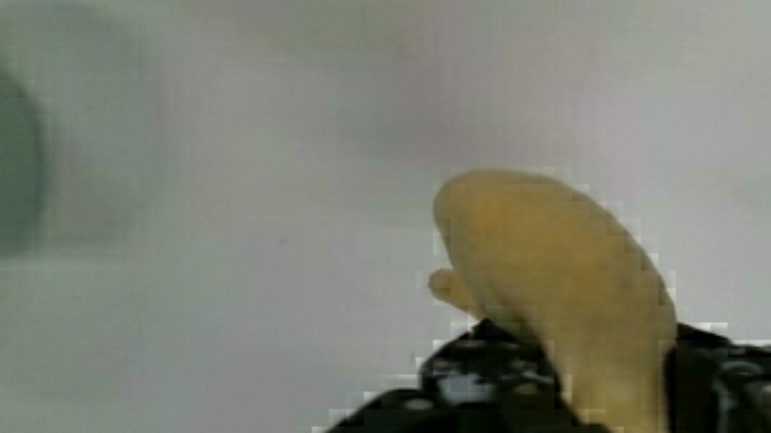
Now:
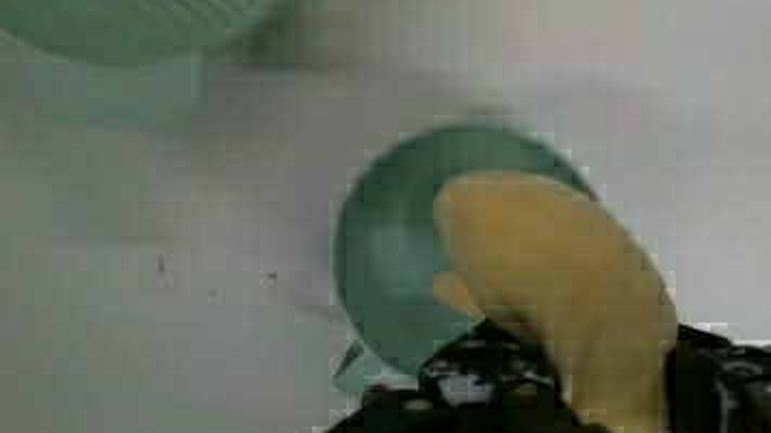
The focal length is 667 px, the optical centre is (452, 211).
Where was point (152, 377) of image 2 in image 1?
hidden
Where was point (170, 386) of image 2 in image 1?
out of view
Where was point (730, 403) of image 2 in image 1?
on the gripper
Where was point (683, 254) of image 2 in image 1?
out of view
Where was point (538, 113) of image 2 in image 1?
out of view
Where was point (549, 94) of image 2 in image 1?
out of view
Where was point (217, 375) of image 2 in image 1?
out of view
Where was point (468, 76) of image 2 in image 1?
out of view
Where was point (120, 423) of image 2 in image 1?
out of view
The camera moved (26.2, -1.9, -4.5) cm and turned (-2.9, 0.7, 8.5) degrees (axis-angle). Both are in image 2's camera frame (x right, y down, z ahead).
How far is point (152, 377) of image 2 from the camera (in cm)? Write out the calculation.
Match in image 1: hidden, so can't triangulate
Depth ≈ 34.6 cm
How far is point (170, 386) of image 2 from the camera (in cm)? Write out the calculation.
Match in image 1: out of view, so can't triangulate
Depth ≈ 34.5 cm
